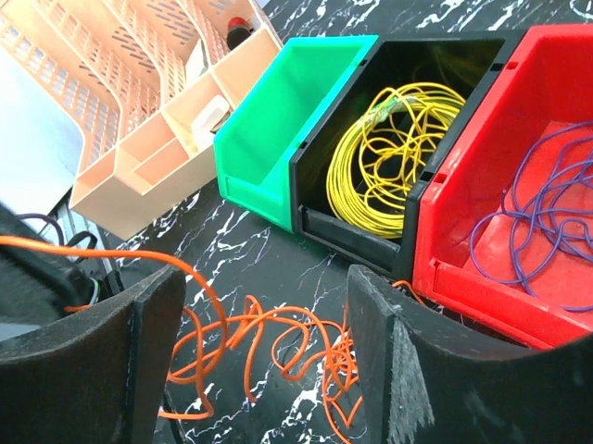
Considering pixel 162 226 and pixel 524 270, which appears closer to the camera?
pixel 524 270

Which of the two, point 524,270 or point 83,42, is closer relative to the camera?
point 524,270

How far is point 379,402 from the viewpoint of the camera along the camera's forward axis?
4.03 inches

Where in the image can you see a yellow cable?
[386, 153]

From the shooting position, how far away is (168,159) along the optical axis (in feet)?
1.653

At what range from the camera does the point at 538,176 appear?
285 mm

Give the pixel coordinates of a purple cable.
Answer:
(581,208)

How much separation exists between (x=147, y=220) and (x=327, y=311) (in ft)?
1.061

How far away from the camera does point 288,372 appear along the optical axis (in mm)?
313

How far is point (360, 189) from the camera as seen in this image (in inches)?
13.32

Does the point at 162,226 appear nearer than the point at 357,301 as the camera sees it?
No

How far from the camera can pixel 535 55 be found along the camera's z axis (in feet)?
0.837

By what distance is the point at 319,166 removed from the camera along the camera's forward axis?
33.1 cm

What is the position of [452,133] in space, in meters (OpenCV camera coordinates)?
(0.096, -0.054, 0.250)

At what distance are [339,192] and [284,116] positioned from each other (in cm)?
15.9

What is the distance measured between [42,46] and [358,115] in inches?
22.28

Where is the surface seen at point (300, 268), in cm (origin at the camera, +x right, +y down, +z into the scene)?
(0.3, 4.2, 36.3)

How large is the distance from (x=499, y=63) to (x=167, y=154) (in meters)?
0.380

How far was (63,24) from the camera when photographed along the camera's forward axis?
57.1 cm
